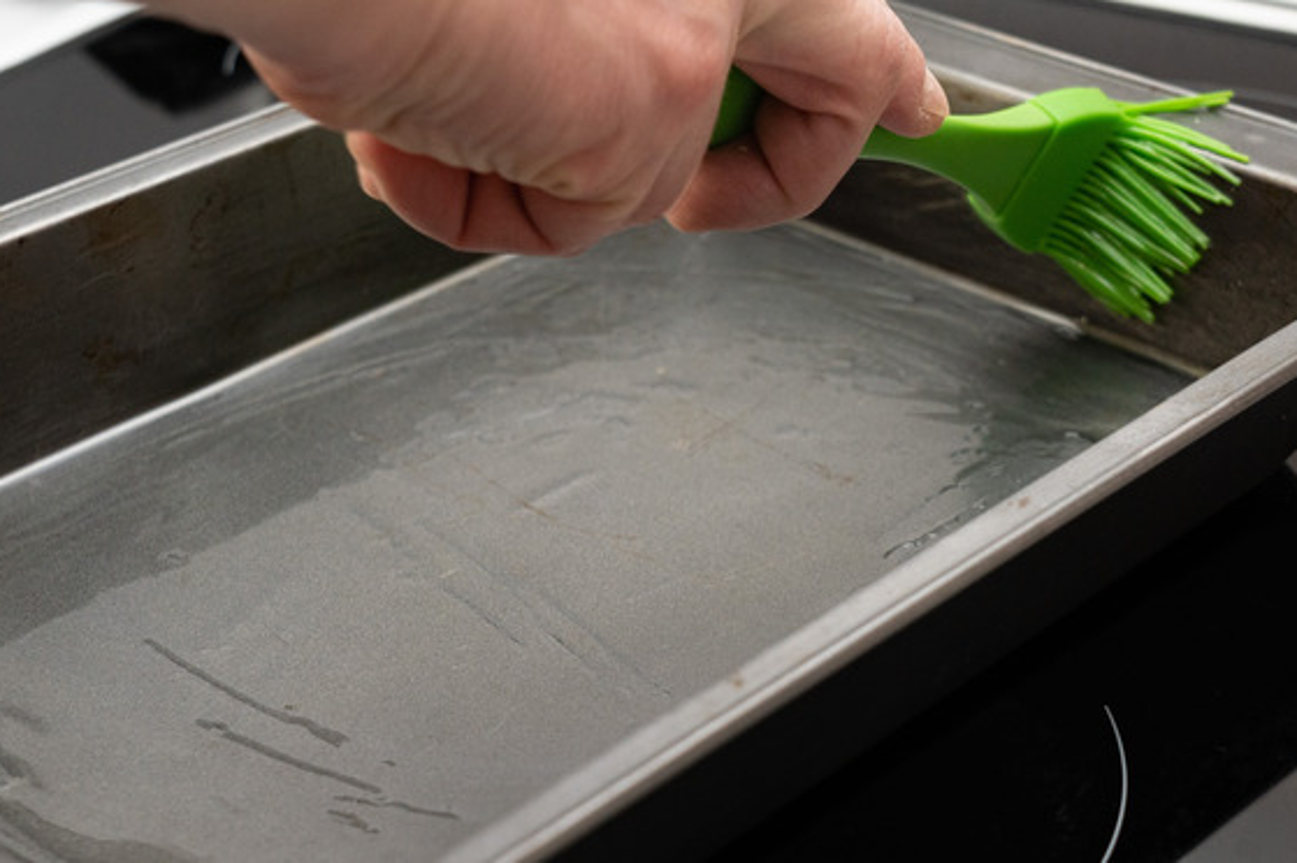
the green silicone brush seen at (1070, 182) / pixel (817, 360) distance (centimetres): 6
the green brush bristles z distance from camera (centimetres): 48
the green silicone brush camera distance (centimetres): 48
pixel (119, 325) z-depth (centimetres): 47
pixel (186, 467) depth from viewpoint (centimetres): 47
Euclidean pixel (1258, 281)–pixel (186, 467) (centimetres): 20
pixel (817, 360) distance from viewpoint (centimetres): 50
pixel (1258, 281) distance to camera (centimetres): 47
